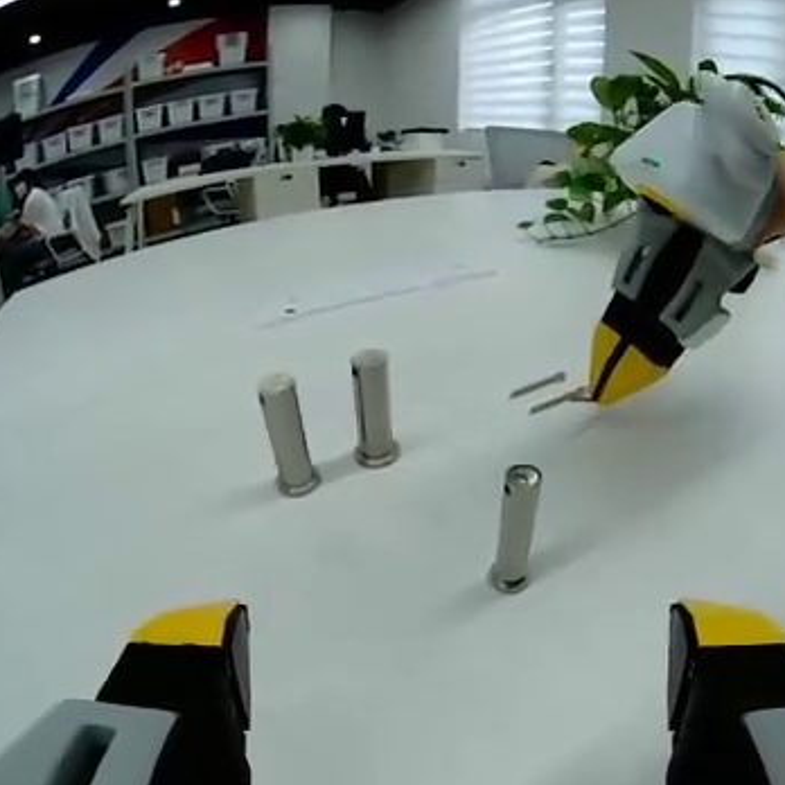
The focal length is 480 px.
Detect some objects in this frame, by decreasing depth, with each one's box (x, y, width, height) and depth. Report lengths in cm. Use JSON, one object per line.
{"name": "white storage bin", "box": [217, 32, 31, 36], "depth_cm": 356.4}
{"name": "white storage bin", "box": [99, 115, 25, 29], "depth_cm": 325.7}
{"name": "green potted plant", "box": [275, 115, 50, 45], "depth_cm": 287.0}
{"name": "white desk", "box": [122, 149, 363, 104], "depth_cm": 246.7}
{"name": "silver metal cylinder", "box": [352, 350, 47, 119], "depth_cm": 26.5}
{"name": "silver metal cylinder", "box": [257, 372, 63, 124], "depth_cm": 21.7}
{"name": "silver metal cylinder", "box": [487, 465, 54, 128], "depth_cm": 16.7}

